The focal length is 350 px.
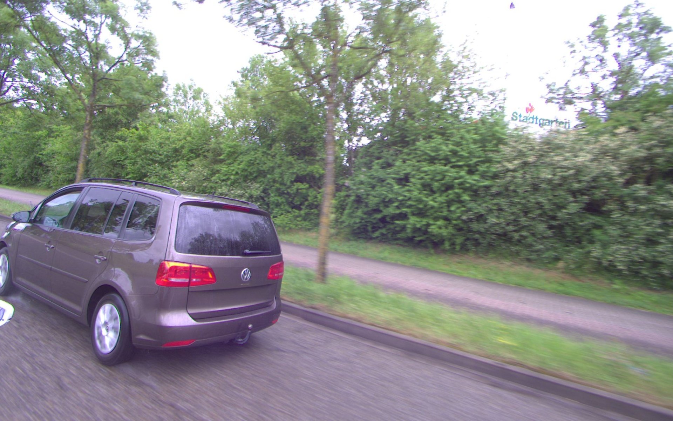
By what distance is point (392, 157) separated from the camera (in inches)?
539

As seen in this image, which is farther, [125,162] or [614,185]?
[125,162]

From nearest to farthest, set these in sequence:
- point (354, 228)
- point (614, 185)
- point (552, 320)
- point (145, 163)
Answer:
point (552, 320) → point (614, 185) → point (354, 228) → point (145, 163)

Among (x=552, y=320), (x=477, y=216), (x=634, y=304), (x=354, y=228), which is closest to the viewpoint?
(x=552, y=320)

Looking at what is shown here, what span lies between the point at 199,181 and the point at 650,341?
18184 millimetres

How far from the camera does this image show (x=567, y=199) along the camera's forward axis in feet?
34.9

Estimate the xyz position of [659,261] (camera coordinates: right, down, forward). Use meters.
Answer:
(8.64, 1.07, 9.29)

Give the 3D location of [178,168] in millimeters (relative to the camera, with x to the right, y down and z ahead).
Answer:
(-9349, -2906, 20217)

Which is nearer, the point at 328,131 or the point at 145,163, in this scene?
the point at 328,131

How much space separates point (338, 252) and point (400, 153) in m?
4.73

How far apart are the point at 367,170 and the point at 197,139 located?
1175 centimetres

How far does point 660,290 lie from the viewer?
934cm

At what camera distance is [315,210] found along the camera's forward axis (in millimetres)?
15642

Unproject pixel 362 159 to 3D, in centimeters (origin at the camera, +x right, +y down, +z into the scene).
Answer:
(125, -298, 1765)

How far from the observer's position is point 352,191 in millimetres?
13984

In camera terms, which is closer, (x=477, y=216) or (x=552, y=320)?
(x=552, y=320)

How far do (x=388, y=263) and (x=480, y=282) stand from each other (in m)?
2.87

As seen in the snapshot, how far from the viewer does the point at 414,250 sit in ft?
42.5

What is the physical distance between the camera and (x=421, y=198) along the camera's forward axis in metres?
11.9

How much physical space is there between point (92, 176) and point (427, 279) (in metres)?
23.2

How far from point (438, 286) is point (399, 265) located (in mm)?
3007

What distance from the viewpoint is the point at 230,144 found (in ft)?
58.7

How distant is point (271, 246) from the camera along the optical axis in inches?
164
